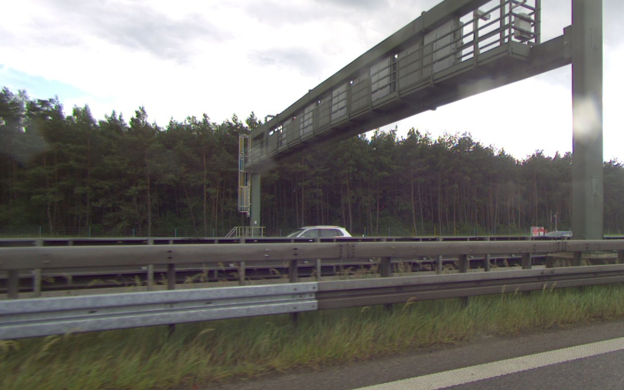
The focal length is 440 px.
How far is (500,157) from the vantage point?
203ft

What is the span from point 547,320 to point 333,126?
14945 millimetres

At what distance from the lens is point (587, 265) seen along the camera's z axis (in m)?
6.89

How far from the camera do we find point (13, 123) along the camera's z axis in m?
48.6

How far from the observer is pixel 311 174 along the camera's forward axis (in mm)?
51134

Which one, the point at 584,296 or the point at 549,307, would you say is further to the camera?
the point at 584,296

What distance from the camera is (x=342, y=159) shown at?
172 feet

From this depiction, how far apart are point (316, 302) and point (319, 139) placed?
18027 mm

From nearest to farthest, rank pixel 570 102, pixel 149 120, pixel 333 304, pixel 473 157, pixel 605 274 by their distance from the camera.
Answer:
pixel 333 304, pixel 605 274, pixel 570 102, pixel 149 120, pixel 473 157

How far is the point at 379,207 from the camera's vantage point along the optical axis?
62011mm

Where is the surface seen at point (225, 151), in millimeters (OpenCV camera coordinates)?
(-8584, -4181, 46058)

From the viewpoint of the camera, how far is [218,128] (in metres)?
49.4

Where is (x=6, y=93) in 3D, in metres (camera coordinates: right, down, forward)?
(-32.00, -10.20, 51.42)

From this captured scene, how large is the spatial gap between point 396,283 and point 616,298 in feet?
13.5

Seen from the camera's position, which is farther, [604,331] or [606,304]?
[606,304]

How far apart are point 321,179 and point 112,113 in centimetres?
2694

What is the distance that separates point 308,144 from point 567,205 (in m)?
15.6

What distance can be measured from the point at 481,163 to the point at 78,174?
50.3m

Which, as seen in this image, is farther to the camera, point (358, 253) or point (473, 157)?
point (473, 157)

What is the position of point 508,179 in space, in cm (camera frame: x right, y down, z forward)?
(2802, -212, 6057)

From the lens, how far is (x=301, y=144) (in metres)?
24.4

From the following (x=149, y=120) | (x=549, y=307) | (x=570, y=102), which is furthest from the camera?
(x=149, y=120)

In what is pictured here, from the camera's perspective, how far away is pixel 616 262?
7.23 metres
